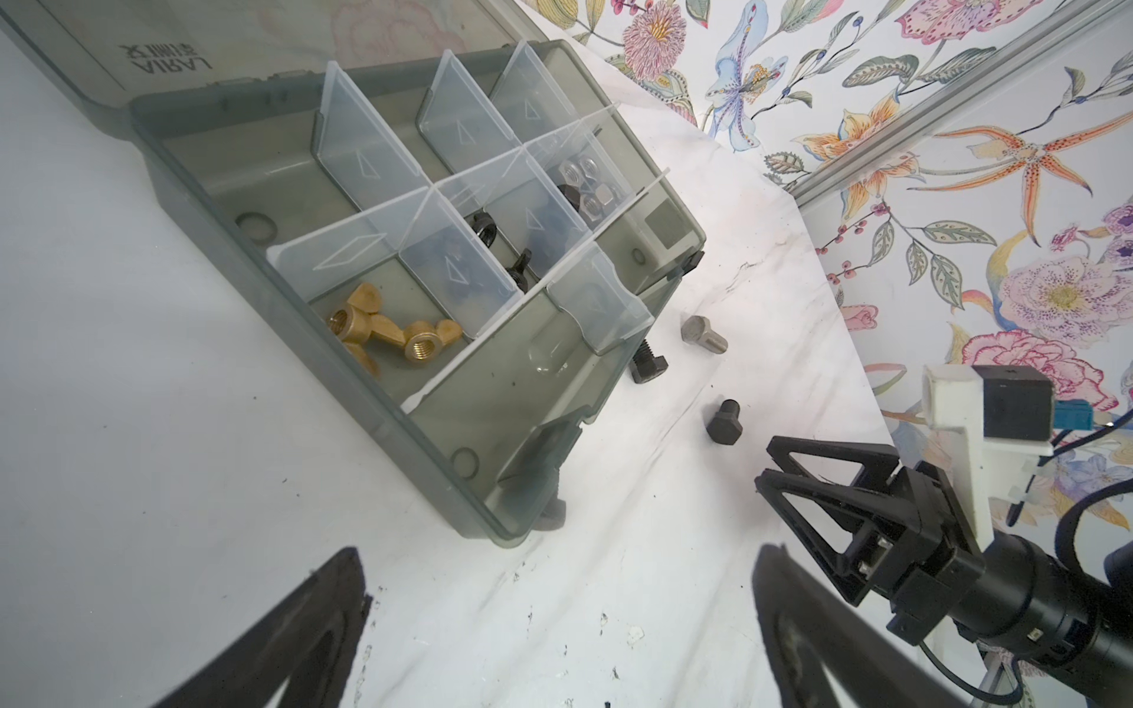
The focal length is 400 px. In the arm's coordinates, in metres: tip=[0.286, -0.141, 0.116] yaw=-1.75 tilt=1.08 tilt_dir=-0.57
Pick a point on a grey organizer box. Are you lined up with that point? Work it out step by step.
Grey organizer box: at (351, 163)
Where the gripper would land if lowered vertically: (412, 572)
Error right in the image ≈ -0.066 m
Error up in the image ≈ 0.168 m
Image right, in the arm's axes = (cos(yaw), sin(yaw)) = (cos(-1.75), sin(-1.75)) = (-0.178, -0.984)
Image up, in the arm's axes = (-sin(yaw), cos(yaw)) = (0.984, -0.178)
Move = error right × image right + error up × image up = -0.066 × (-0.178, -0.984) + 0.168 × (0.984, -0.178) = (0.177, 0.035) m
Target = tip + move = (0.286, -0.141) + (0.177, 0.035) = (0.463, -0.106) m
Length of the move = √(0.177² + 0.035²) = 0.180 m
Lined up (within 0.02 m)? 0.180 ≥ 0.02, so no
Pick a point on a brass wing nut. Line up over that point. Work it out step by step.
Brass wing nut: at (360, 323)
Where the gripper would land if lowered vertically: (412, 572)
Error right in the image ≈ -0.045 m
Error up in the image ≈ 0.091 m
Image right, in the arm's axes = (cos(yaw), sin(yaw)) = (cos(-1.75), sin(-1.75)) = (-0.178, -0.984)
Image up, in the arm's axes = (-sin(yaw), cos(yaw)) = (0.984, -0.178)
Move = error right × image right + error up × image up = -0.045 × (-0.178, -0.984) + 0.091 × (0.984, -0.178) = (0.098, 0.028) m
Target = tip + move = (0.286, -0.141) + (0.098, 0.028) = (0.384, -0.113) m
Length of the move = √(0.098² + 0.028²) = 0.102 m
Lined up already (within 0.02 m)? 0.102 ≥ 0.02, so no
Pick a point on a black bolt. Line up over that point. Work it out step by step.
Black bolt: at (726, 429)
Where the gripper would land if lowered vertically: (412, 572)
Error right in the image ≈ 0.234 m
Error up in the image ≈ 0.093 m
Image right, in the arm's axes = (cos(yaw), sin(yaw)) = (cos(-1.75), sin(-1.75)) = (-0.178, -0.984)
Image up, in the arm's axes = (-sin(yaw), cos(yaw)) = (0.984, -0.178)
Move = error right × image right + error up × image up = 0.234 × (-0.178, -0.984) + 0.093 × (0.984, -0.178) = (0.050, -0.247) m
Target = tip + move = (0.286, -0.141) + (0.050, -0.247) = (0.336, -0.388) m
Length of the move = √(0.050² + (-0.247)²) = 0.252 m
Lined up already (within 0.02 m)? 0.252 ≥ 0.02, so no
